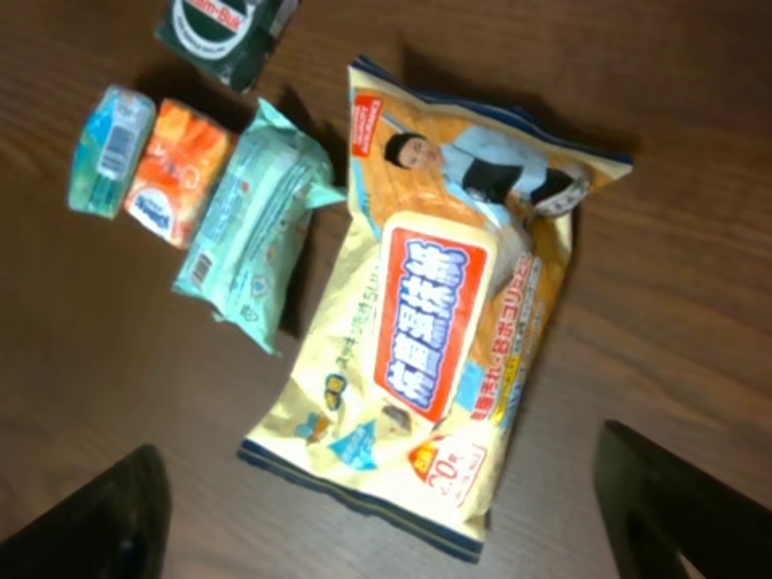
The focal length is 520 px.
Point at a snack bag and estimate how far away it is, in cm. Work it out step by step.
Location: (383, 431)
Edges: (341, 501), (495, 107)
Size in the image = √((495 − 341)² + (501 − 107)²) = 423 px
Physical size ≈ 20.5 cm
Depth = focal length × physical size / size in the image = 520 × 20.5 / 423 = 25.2 cm
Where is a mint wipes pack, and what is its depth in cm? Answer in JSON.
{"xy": [222, 32], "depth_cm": 29.2}
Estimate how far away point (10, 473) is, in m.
0.403
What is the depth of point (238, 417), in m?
0.326
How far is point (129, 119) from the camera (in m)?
0.297
